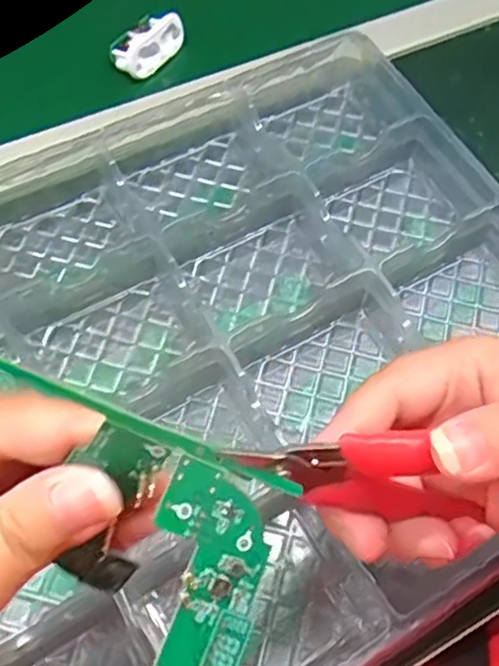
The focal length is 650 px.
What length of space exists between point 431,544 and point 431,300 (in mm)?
187

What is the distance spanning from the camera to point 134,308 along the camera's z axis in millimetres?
362

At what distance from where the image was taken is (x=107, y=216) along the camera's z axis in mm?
394

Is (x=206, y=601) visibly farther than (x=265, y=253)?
No

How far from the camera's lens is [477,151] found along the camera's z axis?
447mm

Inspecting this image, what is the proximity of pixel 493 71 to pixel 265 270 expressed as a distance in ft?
0.829

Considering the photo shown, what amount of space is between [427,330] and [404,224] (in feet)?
0.238

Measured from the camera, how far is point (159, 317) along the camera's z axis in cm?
36.1

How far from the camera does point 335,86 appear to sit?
17.17 inches

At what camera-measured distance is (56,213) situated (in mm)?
394

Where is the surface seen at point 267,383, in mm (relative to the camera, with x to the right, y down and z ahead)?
(10, 27, 340)

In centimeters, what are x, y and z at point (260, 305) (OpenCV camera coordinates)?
(0.6, -1.6, 36.7)

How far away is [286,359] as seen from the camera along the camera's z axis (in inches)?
13.65

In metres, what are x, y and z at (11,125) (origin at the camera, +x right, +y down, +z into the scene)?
(-0.328, -0.287, 0.920)

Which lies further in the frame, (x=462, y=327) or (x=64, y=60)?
(x=64, y=60)

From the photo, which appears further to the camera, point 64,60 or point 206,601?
point 64,60

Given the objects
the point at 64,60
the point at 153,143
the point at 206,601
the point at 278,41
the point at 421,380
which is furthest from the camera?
the point at 64,60

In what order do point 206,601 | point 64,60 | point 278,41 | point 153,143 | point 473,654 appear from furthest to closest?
1. point 64,60
2. point 278,41
3. point 153,143
4. point 473,654
5. point 206,601

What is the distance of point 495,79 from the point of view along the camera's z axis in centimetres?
47.0

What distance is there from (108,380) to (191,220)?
111 millimetres

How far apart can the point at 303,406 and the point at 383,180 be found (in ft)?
0.520

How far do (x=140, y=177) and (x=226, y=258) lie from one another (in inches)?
3.14

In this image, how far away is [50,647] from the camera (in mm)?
278
